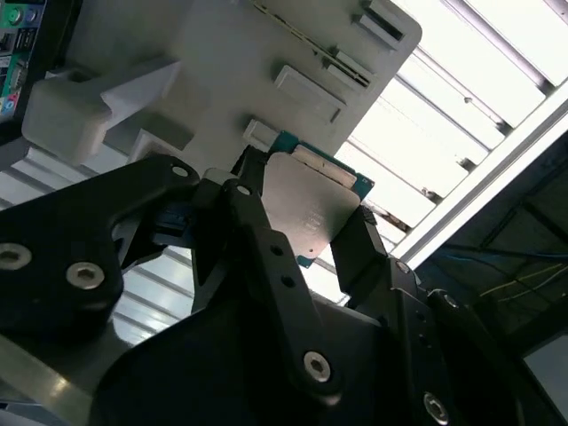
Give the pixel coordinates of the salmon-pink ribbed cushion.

The camera can't see the salmon-pink ribbed cushion from here.

Would you say point x=539, y=364 is behind point x=299, y=48, depth-wise, from the camera's view? Reply YES or NO.

YES

Where in the image can you see the cpu?

x=310, y=208

Taking depth into account, what's the distance between point x=424, y=272 and point x=85, y=57, in millimetres?

roughly 1301 millimeters

